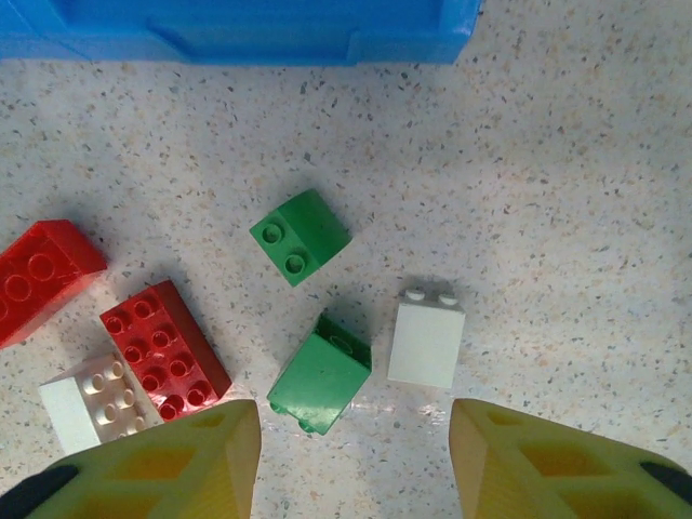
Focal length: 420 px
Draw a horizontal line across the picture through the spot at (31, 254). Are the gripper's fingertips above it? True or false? False.
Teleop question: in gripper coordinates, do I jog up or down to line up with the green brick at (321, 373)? It's down.
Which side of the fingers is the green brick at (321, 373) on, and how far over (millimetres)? 13 mm left.
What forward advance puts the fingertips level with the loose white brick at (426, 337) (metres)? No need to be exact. Still 0.09 m.
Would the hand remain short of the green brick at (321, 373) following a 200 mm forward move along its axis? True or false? false
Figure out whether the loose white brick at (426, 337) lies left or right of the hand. Right, I think.
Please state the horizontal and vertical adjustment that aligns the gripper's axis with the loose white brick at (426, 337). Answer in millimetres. It's 35 mm right and 46 mm down.
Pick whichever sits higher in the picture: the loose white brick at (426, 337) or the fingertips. In the picture, the loose white brick at (426, 337) appears higher than the fingertips.
